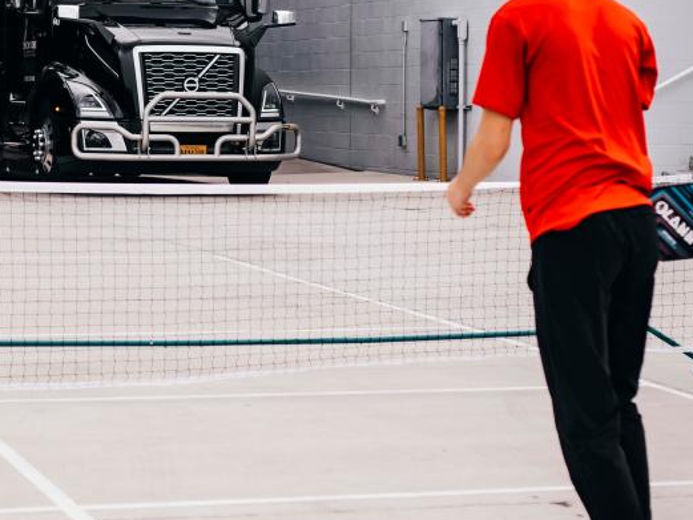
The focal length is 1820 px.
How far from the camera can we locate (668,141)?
2040 centimetres

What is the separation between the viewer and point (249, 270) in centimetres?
1322

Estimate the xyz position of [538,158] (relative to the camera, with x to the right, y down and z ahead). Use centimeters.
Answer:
(50, -27, 481)

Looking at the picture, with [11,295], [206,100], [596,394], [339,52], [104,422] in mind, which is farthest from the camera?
[339,52]

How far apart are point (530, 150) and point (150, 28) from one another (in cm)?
1574

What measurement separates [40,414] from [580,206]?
3618mm

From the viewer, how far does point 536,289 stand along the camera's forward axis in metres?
4.85

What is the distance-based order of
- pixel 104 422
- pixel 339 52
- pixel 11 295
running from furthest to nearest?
pixel 339 52 > pixel 11 295 > pixel 104 422

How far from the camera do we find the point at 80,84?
19.9 metres

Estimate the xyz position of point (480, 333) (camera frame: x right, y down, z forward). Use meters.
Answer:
(0.63, 0.34, 8.65)

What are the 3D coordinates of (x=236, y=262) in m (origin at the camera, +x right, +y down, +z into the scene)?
(-0.84, 0.02, 13.76)

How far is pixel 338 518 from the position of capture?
599 cm

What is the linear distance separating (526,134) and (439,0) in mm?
18991

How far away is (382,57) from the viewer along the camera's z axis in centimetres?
2510

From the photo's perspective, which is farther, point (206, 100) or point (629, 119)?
point (206, 100)

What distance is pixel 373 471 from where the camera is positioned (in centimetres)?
670

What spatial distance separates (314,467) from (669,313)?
16.1 ft

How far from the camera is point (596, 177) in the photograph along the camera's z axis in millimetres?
4754

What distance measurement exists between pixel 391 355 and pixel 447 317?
127 cm

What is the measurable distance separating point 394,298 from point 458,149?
39.1ft

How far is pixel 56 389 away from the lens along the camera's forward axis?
27.0 feet

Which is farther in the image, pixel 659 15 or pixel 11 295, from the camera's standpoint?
pixel 659 15

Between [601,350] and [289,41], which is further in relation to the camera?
[289,41]
